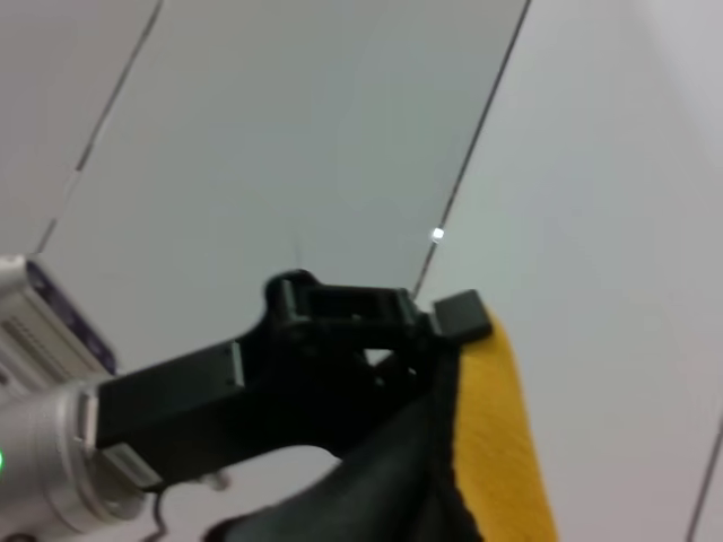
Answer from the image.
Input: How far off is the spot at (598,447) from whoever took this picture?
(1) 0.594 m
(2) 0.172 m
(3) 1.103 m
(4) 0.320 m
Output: 1
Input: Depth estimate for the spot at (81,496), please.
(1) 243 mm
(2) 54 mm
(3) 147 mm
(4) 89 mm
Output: 1
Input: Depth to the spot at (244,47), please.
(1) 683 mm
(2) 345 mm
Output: 1
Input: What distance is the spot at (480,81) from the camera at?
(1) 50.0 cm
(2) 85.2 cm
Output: 2
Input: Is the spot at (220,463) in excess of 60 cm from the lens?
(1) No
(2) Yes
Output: 1
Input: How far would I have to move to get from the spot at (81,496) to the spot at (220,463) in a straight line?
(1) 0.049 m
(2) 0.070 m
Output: 1
